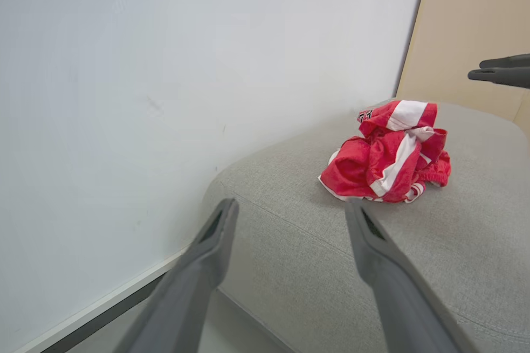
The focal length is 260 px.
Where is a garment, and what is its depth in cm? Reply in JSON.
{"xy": [384, 164], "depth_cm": 34.6}
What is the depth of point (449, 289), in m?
0.287
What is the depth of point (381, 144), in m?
0.367
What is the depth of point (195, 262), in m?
0.074
